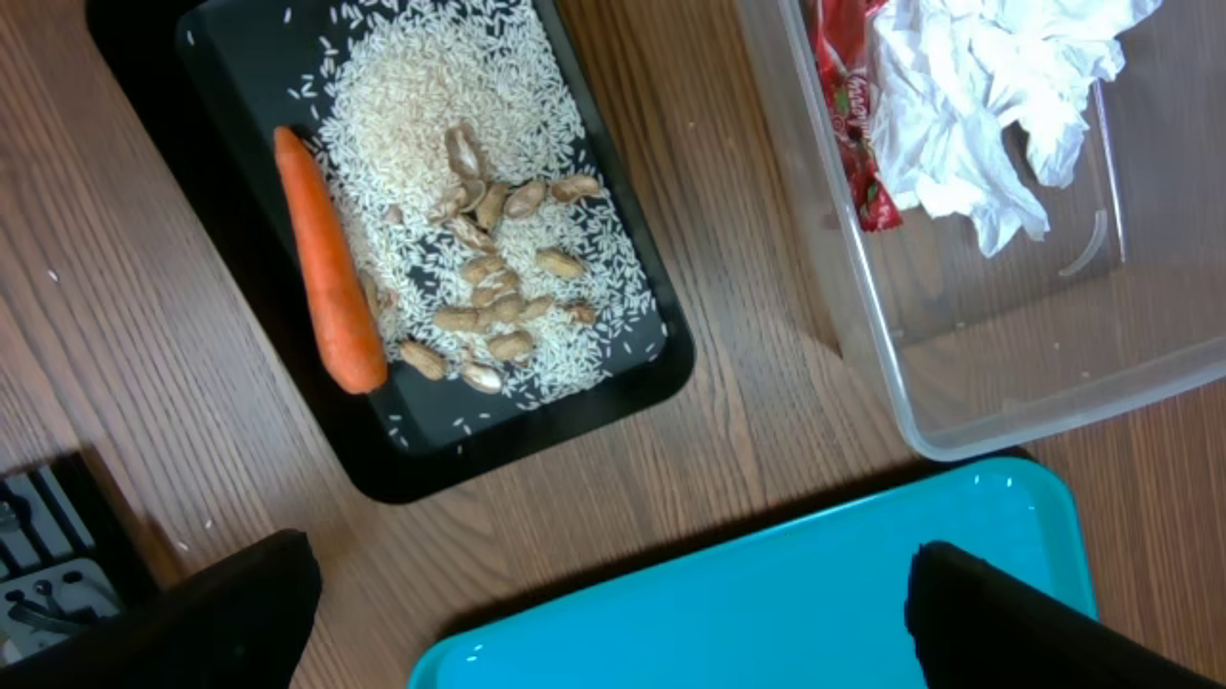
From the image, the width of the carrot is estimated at 0.02 m.
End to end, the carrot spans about 0.13 m.
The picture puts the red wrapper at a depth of 0.27 m.
